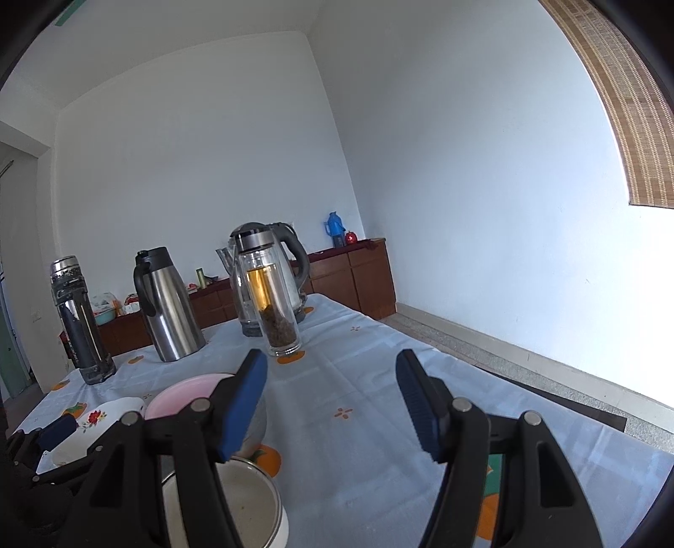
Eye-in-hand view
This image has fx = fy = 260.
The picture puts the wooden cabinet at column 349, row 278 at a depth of two hundred forty-six centimetres.
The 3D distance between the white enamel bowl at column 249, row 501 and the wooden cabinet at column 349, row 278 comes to two hundred thirty-four centimetres.
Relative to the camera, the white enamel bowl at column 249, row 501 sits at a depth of fourteen centimetres.
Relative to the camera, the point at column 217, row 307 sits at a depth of two hundred twelve centimetres.
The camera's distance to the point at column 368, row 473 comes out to seventeen centimetres.
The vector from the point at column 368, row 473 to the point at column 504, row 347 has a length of one hundred sixty-four centimetres.
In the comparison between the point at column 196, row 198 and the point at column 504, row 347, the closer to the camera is the point at column 504, row 347.
